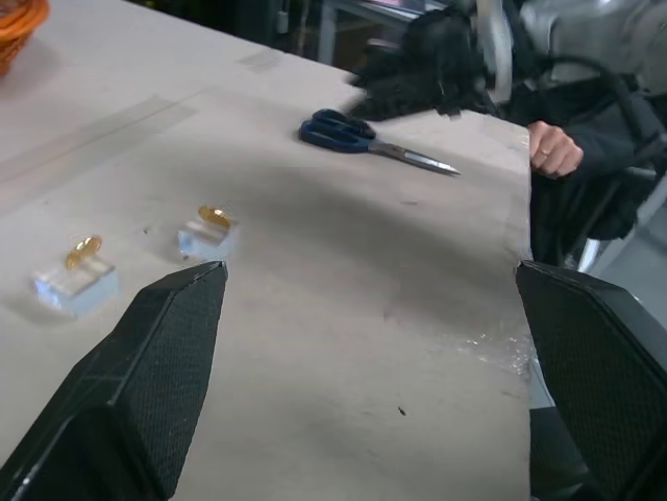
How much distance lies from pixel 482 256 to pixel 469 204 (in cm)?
7.9

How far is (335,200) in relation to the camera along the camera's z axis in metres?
0.35

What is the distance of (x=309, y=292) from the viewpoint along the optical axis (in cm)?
26.3

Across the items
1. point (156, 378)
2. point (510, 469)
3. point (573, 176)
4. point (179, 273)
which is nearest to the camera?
point (156, 378)

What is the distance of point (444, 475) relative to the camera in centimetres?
19.2

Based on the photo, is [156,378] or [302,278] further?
[302,278]

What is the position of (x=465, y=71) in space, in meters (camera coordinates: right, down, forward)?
(0.086, -0.119, 0.267)

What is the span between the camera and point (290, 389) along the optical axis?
211 millimetres

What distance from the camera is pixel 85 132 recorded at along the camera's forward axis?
0.36m

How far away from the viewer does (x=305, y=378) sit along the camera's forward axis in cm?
21.7

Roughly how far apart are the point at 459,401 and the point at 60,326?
0.22m

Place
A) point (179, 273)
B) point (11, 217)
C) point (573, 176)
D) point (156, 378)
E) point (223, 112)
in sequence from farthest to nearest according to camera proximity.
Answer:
point (573, 176), point (223, 112), point (11, 217), point (179, 273), point (156, 378)

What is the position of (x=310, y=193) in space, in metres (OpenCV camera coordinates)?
(-0.020, -0.049, 0.348)

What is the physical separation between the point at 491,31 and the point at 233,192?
21.4 cm

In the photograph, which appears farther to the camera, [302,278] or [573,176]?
[573,176]

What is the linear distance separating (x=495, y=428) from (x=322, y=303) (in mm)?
119

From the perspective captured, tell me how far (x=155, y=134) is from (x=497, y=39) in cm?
29.5

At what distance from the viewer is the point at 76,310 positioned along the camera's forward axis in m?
0.22

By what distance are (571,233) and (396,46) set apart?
2.525ft

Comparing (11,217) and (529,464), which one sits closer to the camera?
(529,464)

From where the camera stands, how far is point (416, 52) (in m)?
0.27

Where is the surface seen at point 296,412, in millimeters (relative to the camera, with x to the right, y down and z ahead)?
(-18, 79, 201)

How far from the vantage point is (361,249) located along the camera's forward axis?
0.994ft
